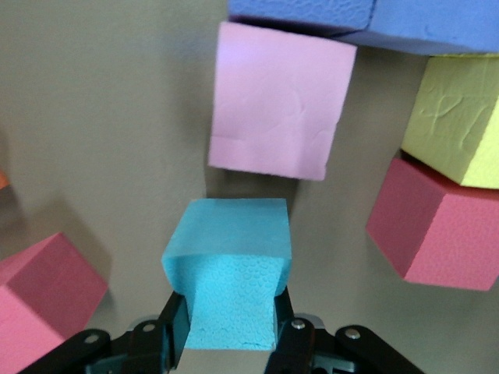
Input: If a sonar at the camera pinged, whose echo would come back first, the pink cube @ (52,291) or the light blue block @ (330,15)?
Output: The light blue block.
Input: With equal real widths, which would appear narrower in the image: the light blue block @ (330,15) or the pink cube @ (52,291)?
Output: The pink cube.
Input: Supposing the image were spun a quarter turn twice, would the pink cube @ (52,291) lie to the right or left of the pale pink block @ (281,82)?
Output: Right.
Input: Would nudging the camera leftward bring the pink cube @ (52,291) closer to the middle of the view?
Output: Yes.
